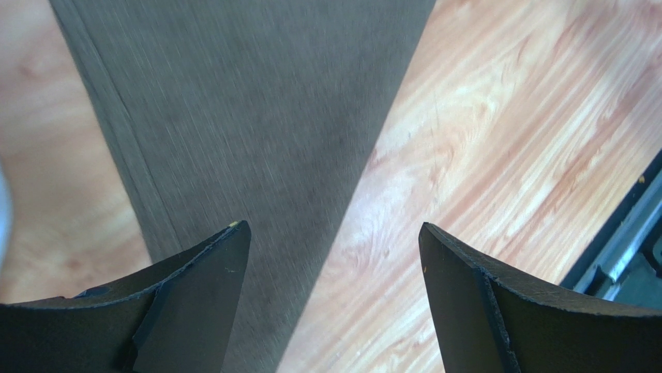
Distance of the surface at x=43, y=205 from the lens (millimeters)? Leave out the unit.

185

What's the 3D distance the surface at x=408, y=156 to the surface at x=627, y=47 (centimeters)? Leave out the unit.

27.4

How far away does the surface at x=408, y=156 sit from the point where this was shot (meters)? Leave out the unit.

0.256

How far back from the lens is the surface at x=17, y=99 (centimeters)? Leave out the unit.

18.2

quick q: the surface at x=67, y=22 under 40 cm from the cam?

Yep

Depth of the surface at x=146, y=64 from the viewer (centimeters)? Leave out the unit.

19.9

